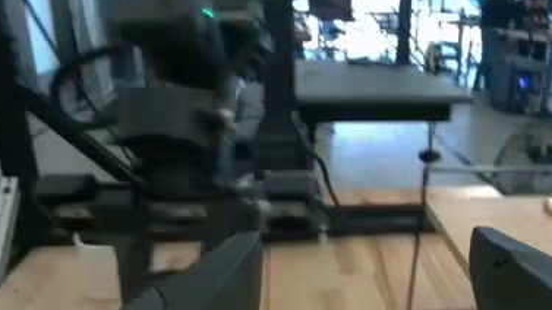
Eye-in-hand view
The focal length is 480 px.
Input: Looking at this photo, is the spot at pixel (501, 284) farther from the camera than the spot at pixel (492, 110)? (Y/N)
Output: N.
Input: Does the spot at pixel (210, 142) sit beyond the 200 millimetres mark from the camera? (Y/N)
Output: Y.
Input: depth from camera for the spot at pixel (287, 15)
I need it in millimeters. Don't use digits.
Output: Six hundred twenty-one millimetres.
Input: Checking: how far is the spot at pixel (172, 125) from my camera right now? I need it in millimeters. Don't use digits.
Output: Two hundred eighty-nine millimetres.
